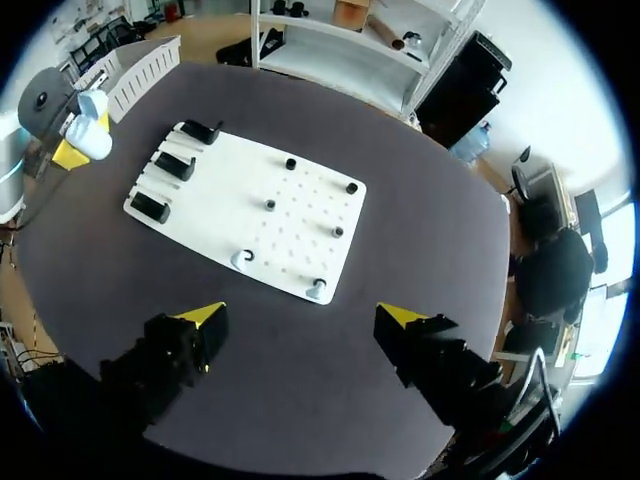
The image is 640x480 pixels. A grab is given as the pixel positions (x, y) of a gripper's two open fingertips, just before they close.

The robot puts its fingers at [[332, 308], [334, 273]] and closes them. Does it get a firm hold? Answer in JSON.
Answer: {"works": false, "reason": "slips"}

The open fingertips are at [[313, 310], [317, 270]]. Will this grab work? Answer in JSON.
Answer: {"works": true}

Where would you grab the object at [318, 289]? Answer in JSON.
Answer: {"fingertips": [[311, 308], [313, 272]]}

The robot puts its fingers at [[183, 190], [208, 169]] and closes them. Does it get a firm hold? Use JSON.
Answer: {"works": true}

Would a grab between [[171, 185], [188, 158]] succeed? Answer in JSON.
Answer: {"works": true}

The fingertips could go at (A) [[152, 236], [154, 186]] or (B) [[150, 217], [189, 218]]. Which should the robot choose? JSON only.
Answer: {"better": "A", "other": "slips"}

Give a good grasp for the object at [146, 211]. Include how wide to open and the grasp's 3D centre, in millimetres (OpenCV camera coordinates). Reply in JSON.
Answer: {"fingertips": [[148, 227], [164, 196]], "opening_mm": 43, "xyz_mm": [-182, -26, 206]}

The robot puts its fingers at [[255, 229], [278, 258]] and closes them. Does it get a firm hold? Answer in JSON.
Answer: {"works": false, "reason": "misses"}

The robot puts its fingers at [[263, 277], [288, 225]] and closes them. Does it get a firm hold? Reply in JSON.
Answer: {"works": false, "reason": "misses"}

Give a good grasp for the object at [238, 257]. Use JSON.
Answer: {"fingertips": [[232, 249], [258, 272]]}

